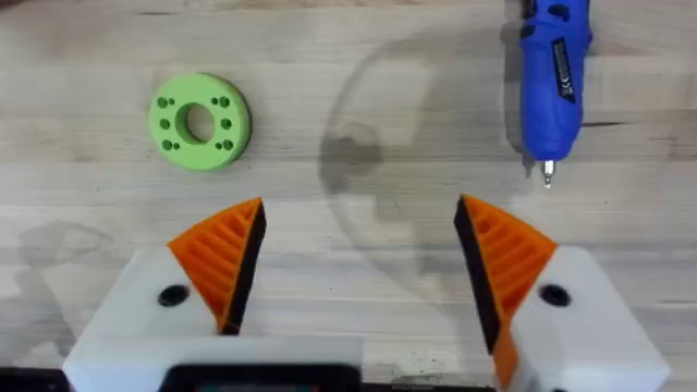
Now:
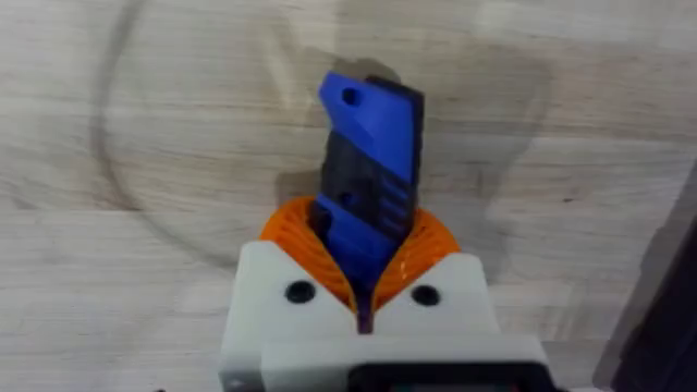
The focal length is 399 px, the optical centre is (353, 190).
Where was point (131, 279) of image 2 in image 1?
[404, 55]
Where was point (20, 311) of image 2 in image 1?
[339, 81]
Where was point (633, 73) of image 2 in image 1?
out of view
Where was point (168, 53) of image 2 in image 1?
out of view
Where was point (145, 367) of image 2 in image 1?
[403, 127]
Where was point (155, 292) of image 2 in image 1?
[416, 65]
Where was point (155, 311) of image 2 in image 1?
[414, 80]
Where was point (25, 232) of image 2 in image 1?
[353, 24]
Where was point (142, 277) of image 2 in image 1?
[410, 54]
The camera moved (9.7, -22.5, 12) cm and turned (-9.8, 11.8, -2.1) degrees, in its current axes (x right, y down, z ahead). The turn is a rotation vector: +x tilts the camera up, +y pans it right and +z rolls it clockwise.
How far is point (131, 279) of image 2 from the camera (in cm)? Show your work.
Match in image 1: (404, 55)
Lens distortion: small
Without the rotation = (404, 55) rotated by (9.8, -11.8, 2.1) degrees = (329, -25)
Disparity in y = -25 - 279 = -304 px
Pixels from centre = -25 - 190 = -215 px
Depth = (focal length * move down - pixels from centre * move ahead) / disparity = (399 * (-22.5) - (-215) * 12) / (-304) = (-8977.5 - (-2580)) / (-304) = -6397.5 / (-304) = 21.0 cm
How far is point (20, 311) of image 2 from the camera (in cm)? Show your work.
Match in image 1: (339, 81)
Lens distortion: small
Without the rotation = (339, 81) rotated by (9.8, -11.8, 2.1) degrees = (257, -4)
Disparity in y = -4 - 311 = -315 px
Pixels from centre = -4 - 190 = -194 px
Depth = (focal length * move down - pixels from centre * move ahead) / disparity = (399 * (-22.5) - (-194) * 12) / (-315) = (-8977.5 - (-2328)) / (-315) = -6649.5 / (-315) = 21.1 cm
